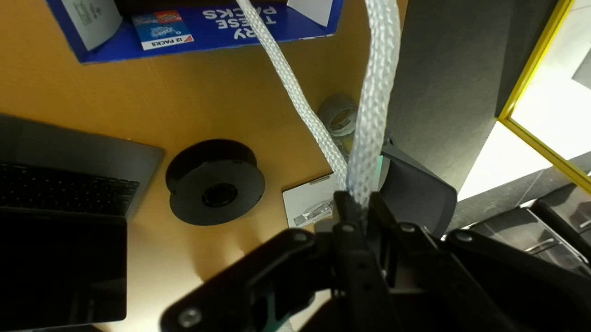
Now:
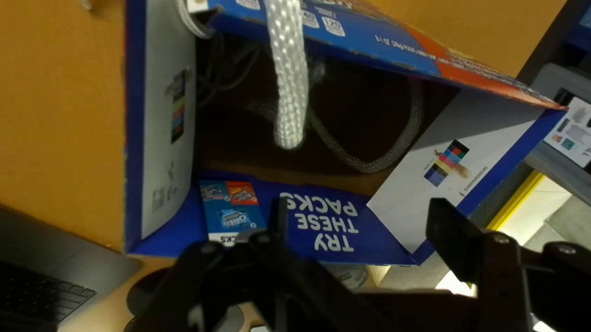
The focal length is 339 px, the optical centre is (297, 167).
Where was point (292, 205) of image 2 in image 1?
[214, 16]
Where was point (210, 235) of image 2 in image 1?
[143, 43]
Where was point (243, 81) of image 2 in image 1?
out of view
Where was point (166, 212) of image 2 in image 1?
[102, 31]
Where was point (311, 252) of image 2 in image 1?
[231, 41]
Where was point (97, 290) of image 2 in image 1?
[139, 180]
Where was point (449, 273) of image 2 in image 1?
[493, 127]
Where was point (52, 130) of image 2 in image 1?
[33, 41]
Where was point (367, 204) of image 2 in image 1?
[287, 4]
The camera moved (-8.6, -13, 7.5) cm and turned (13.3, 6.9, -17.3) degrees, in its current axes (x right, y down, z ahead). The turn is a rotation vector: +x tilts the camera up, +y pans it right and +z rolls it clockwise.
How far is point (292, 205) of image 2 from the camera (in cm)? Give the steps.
Same point in image 1: (214, 16)
Lens distortion: small
Without the rotation = (214, 16) rotated by (-13.3, -6.9, 17.3) degrees = (214, 77)
Parallax in y = 77 − 205 = -128 px
Pixels from centre = 77 − 167 = -90 px
Depth = (focal length × move down − pixels from centre × move ahead) ÷ parallax = (339 × (-13) − (-90) × 7.5) ÷ (-128) = (-4407 − (-675)) ÷ (-128) = -3732 ÷ (-128) = 29.2 cm
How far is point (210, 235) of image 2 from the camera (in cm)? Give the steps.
Same point in image 1: (143, 43)
Lens distortion: small
Without the rotation = (143, 43) rotated by (-13.3, -6.9, 17.3) degrees = (137, 77)
Parallax in y = 77 − 235 = -158 px
Pixels from centre = 77 − 167 = -90 px
Depth = (focal length × move down − pixels from centre × move ahead) ÷ parallax = (339 × (-13) − (-90) × 7.5) ÷ (-158) = (-4407 − (-675)) ÷ (-158) = -3732 ÷ (-158) = 23.6 cm
